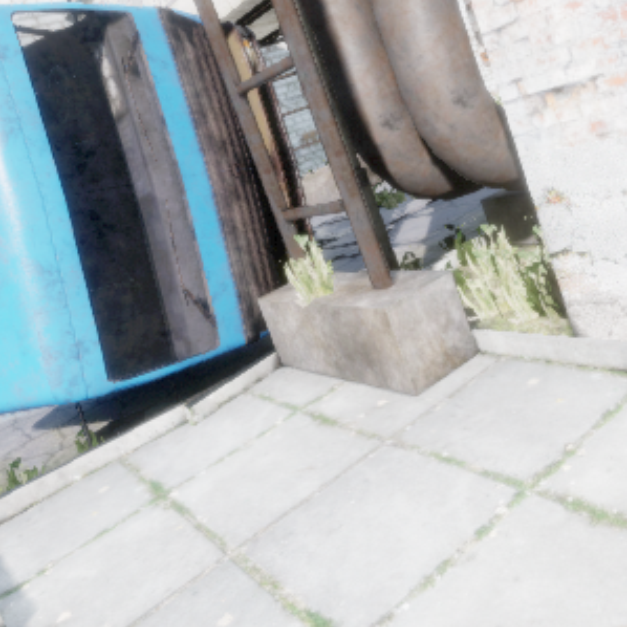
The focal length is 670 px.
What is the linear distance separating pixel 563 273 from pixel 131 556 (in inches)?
110

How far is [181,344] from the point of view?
220 inches

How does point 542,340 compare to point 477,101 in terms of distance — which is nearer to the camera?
point 542,340

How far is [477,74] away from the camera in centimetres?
451

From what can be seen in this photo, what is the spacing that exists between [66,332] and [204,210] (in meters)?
1.42

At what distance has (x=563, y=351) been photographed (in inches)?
150

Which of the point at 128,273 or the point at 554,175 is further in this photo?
the point at 128,273

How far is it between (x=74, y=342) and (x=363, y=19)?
321 cm

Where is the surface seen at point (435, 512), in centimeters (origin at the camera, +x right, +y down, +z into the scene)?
(54, 84, 303)

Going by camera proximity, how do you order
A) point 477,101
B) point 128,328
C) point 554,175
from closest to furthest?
point 554,175, point 477,101, point 128,328

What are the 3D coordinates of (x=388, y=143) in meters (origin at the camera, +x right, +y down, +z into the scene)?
(0.61, -1.39, 5.26)

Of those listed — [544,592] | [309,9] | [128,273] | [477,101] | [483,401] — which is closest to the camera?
[544,592]

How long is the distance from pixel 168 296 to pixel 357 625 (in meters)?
3.49

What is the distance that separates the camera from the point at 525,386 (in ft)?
12.4

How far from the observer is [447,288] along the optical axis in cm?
424

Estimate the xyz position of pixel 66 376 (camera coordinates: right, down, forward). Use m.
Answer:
(-1.67, 0.39, 4.76)

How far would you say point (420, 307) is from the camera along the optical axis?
163 inches

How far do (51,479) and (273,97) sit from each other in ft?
12.5

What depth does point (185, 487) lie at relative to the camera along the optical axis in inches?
166

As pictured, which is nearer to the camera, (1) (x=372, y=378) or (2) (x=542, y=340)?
(2) (x=542, y=340)

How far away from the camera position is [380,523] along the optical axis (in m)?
3.12

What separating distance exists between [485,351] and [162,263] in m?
2.67

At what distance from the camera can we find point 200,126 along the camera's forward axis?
5449 millimetres
